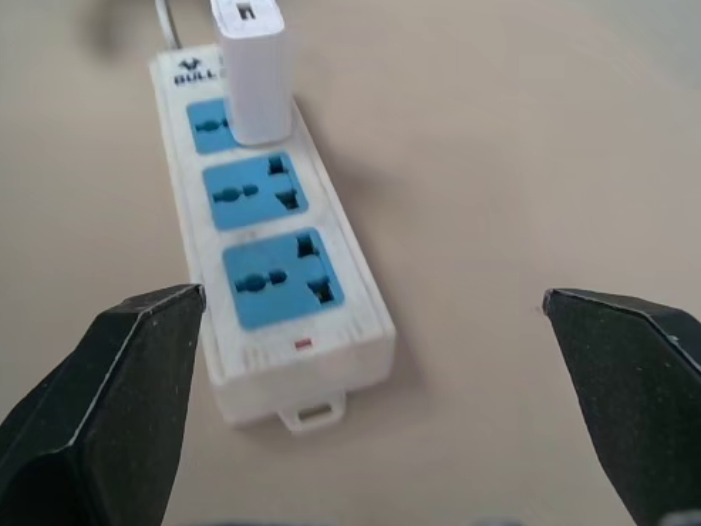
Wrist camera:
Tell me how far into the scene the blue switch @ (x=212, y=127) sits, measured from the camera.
Around 22.9cm.

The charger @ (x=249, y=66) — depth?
19.8cm or so.

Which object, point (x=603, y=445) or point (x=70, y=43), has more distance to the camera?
Point (x=70, y=43) is deeper.

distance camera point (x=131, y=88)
29.0cm.

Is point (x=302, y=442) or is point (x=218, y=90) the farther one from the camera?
It's point (x=218, y=90).

